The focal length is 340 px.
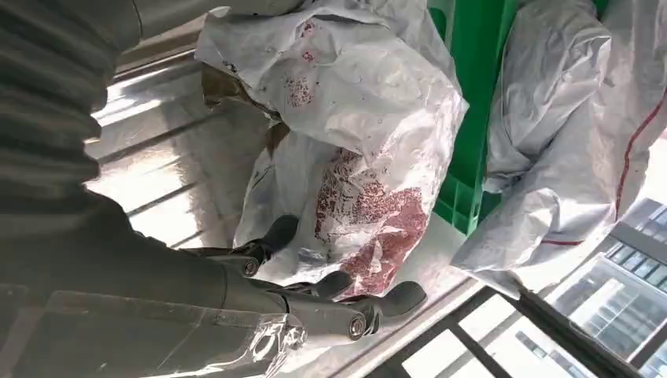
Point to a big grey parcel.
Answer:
[567, 142]

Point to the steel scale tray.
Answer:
[157, 174]

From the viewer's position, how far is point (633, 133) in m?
0.285

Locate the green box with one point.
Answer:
[471, 94]
